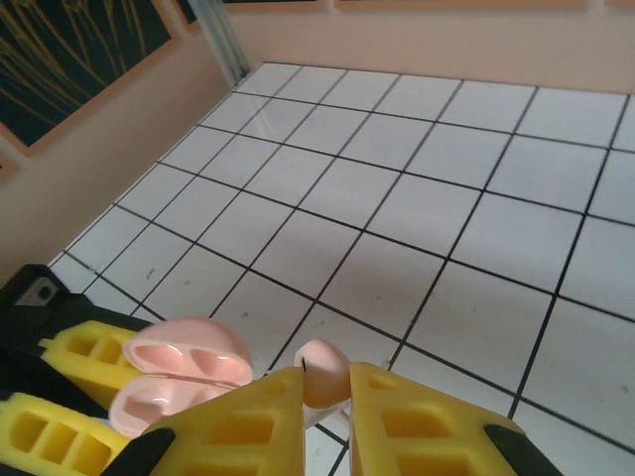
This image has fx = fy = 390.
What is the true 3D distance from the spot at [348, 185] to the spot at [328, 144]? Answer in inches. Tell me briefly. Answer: distance from the spot at [348, 185] to the spot at [328, 144] is roughly 3.8 inches
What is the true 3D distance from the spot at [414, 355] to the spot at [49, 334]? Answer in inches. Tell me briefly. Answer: distance from the spot at [414, 355] to the spot at [49, 334] is roughly 11.1 inches
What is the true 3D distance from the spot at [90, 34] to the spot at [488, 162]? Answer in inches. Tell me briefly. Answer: distance from the spot at [90, 34] to the spot at [488, 162] is roughly 24.0 inches
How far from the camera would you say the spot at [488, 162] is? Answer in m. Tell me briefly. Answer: Seen from the camera, the spot at [488, 162] lies at a depth of 0.460 meters.
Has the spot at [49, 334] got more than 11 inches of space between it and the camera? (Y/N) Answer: N
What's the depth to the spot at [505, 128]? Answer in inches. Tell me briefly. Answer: In camera coordinates, the spot at [505, 128] has a depth of 19.1 inches.
